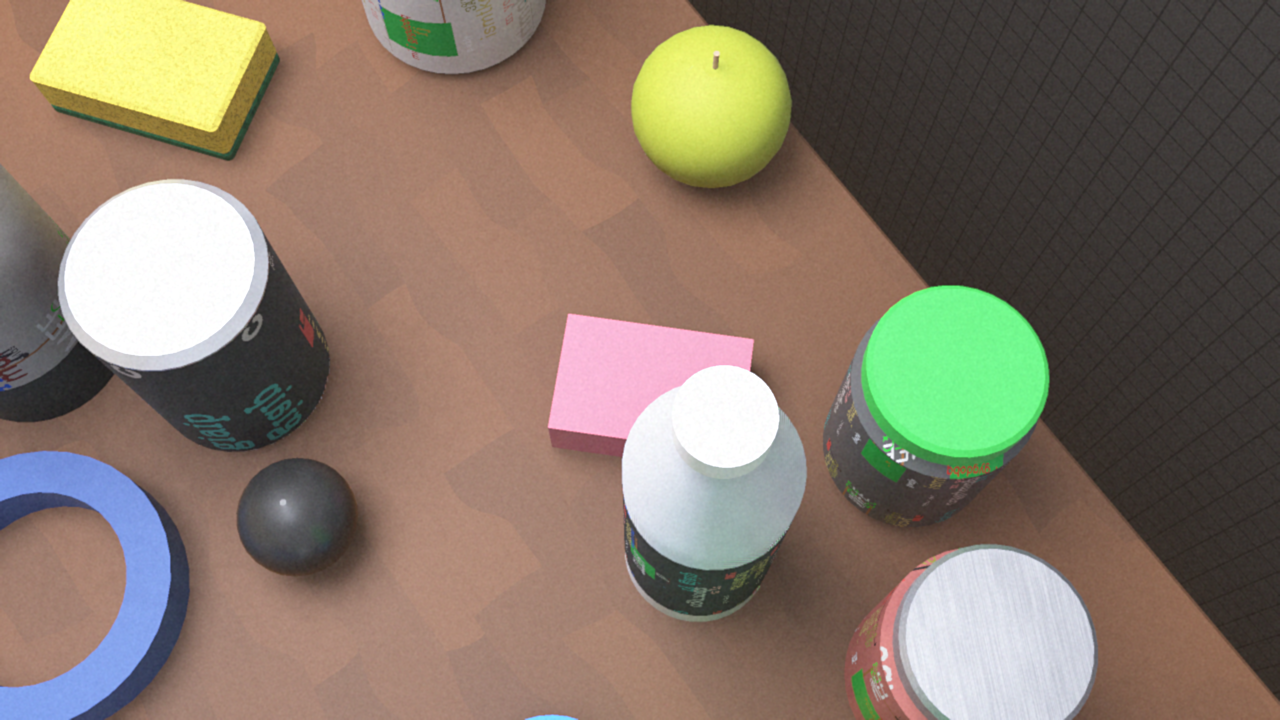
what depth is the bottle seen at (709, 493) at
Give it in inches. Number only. 15.5
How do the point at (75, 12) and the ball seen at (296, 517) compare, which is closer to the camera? ball seen at (296, 517)
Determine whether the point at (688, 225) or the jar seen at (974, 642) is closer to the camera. jar seen at (974, 642)
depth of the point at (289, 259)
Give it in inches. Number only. 23.1
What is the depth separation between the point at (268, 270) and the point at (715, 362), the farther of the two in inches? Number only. 2.8
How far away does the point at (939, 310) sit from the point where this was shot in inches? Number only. 18.5
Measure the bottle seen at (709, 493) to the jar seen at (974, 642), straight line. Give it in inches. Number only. 4.2
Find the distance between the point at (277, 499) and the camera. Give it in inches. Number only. 19.8
